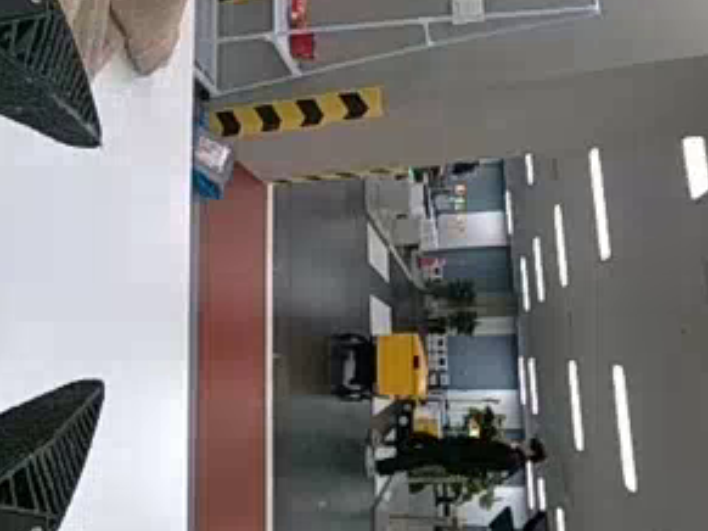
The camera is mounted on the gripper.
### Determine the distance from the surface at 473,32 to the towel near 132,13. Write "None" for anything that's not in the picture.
About 1.97 meters

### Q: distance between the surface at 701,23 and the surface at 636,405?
About 4.38 meters

